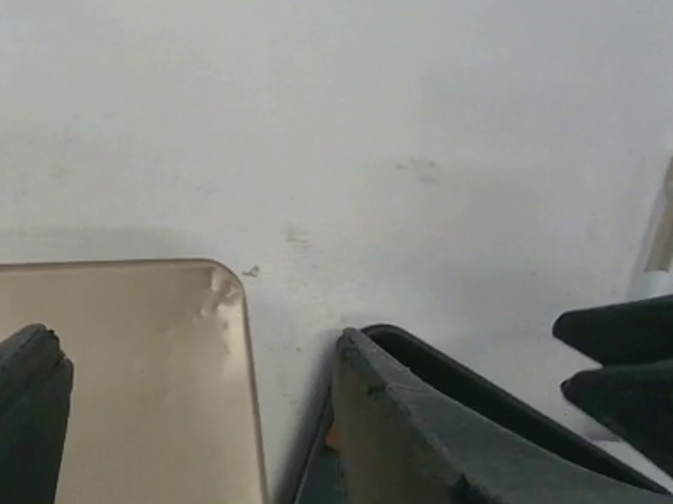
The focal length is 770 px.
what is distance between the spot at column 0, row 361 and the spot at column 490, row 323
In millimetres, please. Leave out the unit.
470
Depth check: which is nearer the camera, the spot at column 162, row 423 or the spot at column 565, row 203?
spot at column 162, row 423
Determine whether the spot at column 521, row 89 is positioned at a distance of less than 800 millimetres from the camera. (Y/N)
Y
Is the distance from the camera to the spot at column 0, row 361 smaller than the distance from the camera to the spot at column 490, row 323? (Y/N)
Y
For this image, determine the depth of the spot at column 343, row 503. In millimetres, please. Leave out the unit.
457
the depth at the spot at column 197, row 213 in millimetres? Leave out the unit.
429
